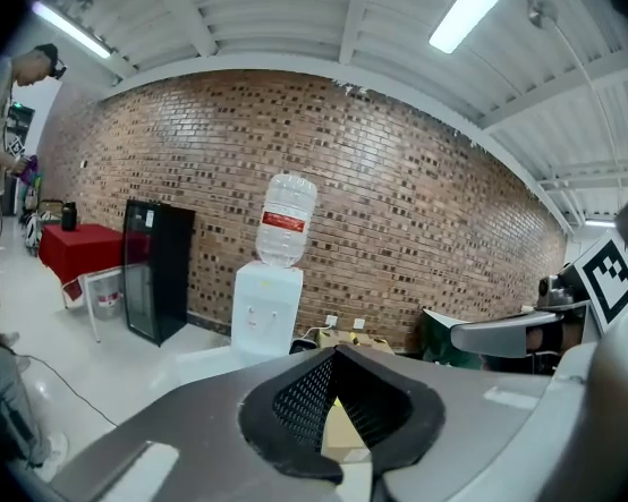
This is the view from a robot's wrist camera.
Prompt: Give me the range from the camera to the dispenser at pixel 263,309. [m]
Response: In this image, the depth of the dispenser at pixel 263,309 is roughly 0.72m.

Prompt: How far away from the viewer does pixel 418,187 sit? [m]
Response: Relative to the camera, pixel 418,187 sits at a depth of 1.21m.

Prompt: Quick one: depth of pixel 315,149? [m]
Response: The estimated depth of pixel 315,149 from the camera is 1.18m.

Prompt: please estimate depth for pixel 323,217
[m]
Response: The scene depth at pixel 323,217 is 1.24m.

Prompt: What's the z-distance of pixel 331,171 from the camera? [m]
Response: Pixel 331,171 is at a depth of 1.20m.

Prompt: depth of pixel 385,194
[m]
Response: From the viewpoint of this photo, pixel 385,194 is 1.22m away.

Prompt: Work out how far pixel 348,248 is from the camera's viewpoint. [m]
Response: The camera is separated from pixel 348,248 by 1.27m.

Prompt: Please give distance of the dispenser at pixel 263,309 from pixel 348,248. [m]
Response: distance from the dispenser at pixel 263,309 to pixel 348,248 is roughly 0.78m

